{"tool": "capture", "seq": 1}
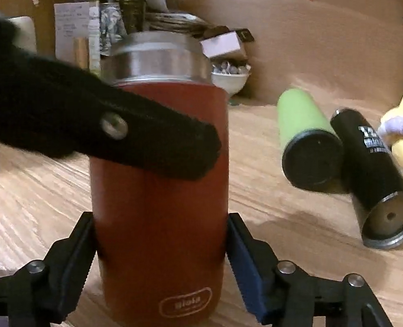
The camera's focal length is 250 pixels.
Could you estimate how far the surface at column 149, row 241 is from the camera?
Approx. 89 mm.
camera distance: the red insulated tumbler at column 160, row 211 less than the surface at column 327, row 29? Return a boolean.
True
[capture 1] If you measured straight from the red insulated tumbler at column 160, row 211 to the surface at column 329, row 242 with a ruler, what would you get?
Approx. 165 mm.
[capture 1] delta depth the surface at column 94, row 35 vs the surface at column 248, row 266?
Approx. 285 mm.
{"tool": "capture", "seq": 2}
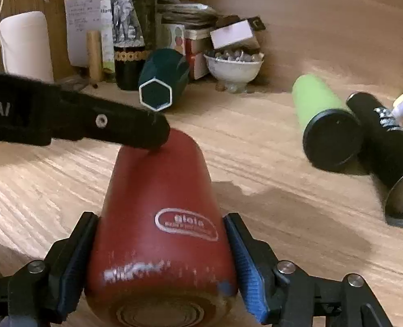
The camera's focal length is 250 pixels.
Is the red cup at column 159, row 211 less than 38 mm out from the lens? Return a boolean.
False
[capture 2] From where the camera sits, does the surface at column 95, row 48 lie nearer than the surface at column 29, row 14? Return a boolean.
False
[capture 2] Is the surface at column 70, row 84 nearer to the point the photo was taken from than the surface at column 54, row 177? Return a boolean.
False
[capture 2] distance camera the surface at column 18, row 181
Approx. 185 mm.
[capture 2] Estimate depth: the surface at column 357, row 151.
Approx. 217 mm.
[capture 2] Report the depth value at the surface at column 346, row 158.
Approx. 225 mm.
